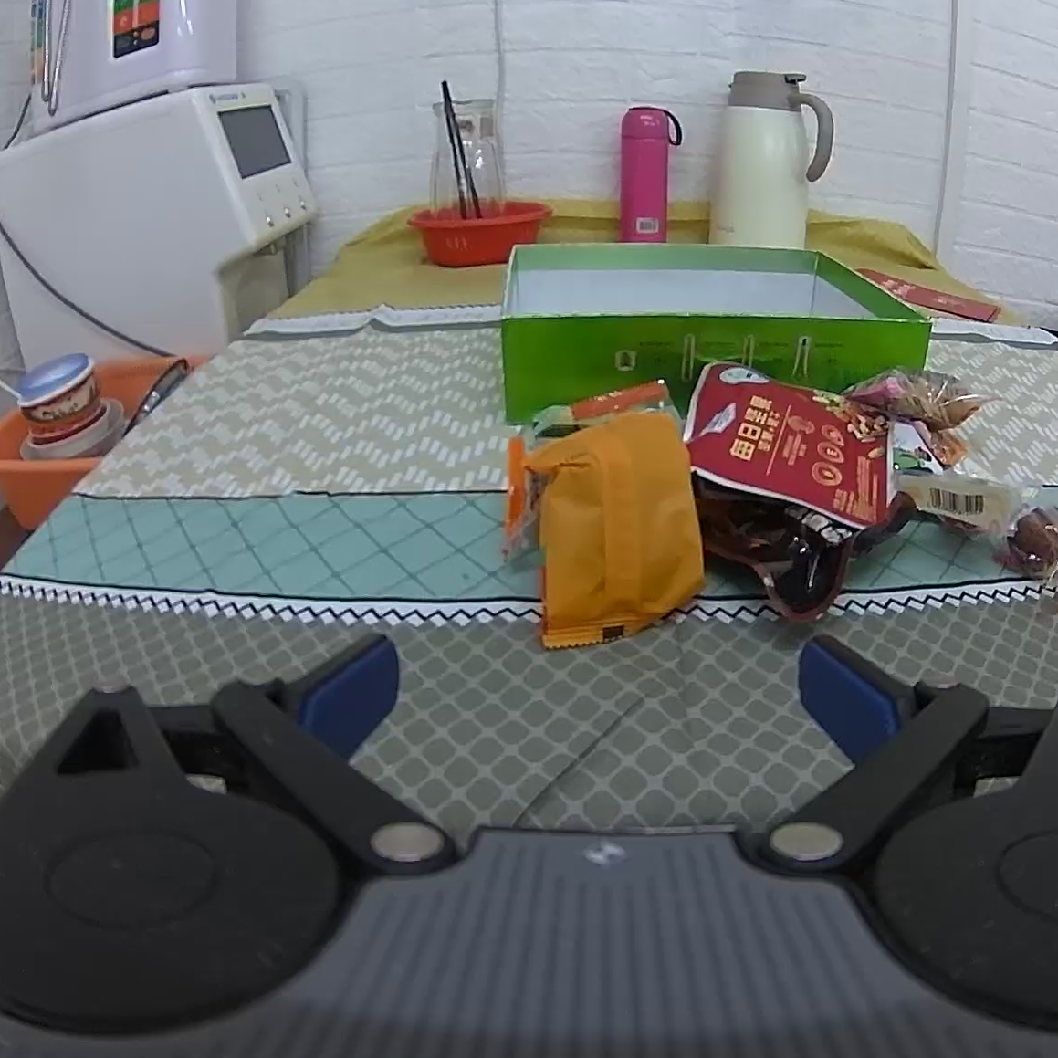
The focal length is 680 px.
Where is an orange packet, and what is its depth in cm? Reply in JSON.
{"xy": [621, 532], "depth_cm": 25.3}
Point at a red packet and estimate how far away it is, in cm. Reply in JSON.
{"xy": [799, 441], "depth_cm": 31.5}
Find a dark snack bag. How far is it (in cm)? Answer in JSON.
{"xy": [781, 547], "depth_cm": 28.3}
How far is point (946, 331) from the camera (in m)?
0.612
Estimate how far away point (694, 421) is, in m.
0.347
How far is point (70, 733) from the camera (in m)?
0.064
